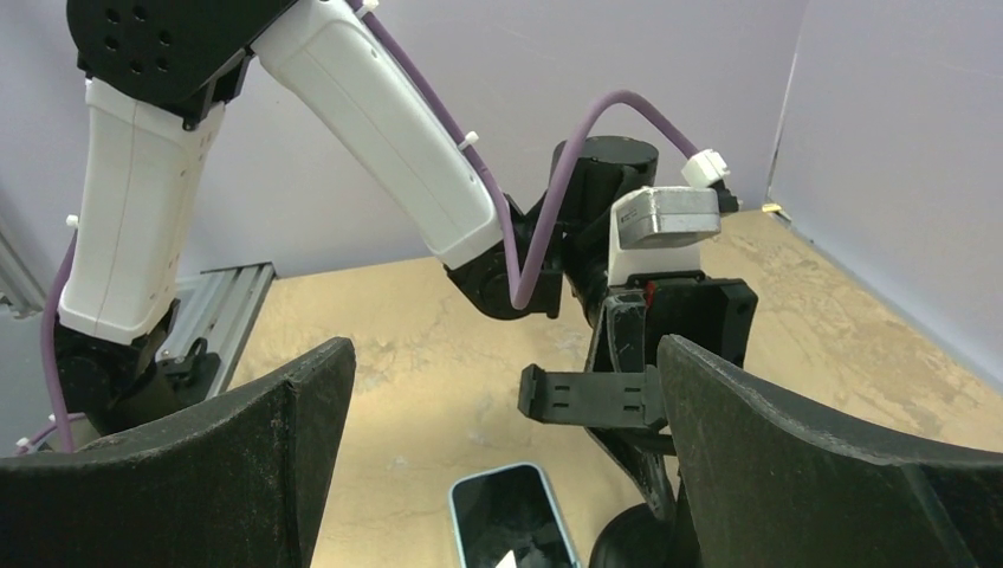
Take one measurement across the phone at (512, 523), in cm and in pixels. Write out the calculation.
Real span ≈ 7.5 cm
Endpoints: (457, 538), (558, 512)
Span in the image = sqrt((558 - 457)^2 + (538 - 512)^2) = 104 px
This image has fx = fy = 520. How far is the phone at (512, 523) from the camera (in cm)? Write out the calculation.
Depth = focal length * real span / span in the image = 520 * 7.5 / 104 = 37.5 cm
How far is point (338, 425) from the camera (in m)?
0.14
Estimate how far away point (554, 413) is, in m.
0.27
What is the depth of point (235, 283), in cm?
69.2
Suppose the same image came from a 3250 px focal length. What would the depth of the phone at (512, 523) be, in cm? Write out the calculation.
Depth = focal length * real span / span in the image = 3250 * 7.5 / 104 = 234.4 cm
